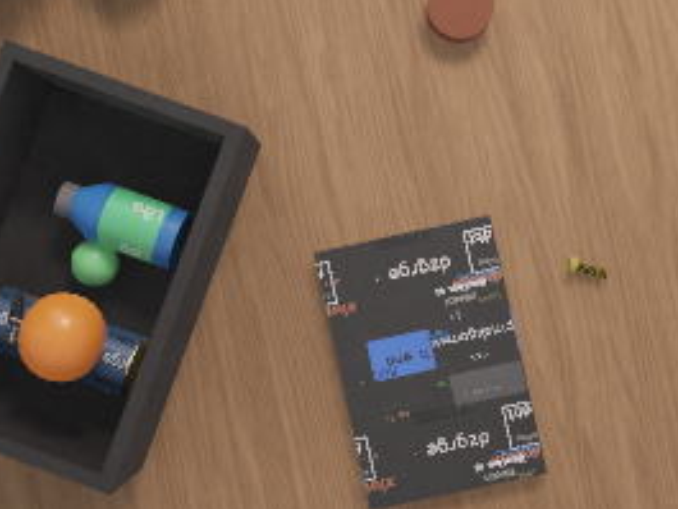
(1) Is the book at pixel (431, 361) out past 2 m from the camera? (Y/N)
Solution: N
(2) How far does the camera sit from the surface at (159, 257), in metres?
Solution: The surface at (159, 257) lies at roughly 0.947 m from the camera.
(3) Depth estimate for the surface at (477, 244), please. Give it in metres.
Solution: In this image, the depth of the surface at (477, 244) is roughly 0.983 m.
